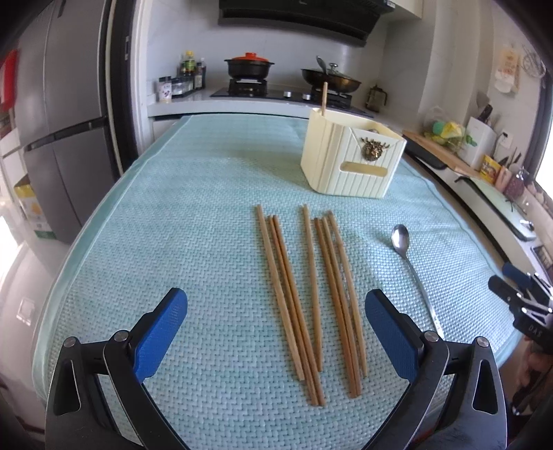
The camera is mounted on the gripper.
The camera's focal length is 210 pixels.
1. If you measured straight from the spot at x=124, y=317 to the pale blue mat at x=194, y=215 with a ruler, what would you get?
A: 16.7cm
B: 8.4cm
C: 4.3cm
A
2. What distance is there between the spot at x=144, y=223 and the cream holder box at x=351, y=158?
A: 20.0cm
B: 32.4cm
B
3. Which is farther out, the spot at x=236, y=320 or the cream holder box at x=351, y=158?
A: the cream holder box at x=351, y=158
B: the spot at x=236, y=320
A
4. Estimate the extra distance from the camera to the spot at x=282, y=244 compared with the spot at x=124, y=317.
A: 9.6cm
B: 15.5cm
A
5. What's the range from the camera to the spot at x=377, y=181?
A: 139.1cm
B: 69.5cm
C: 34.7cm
C
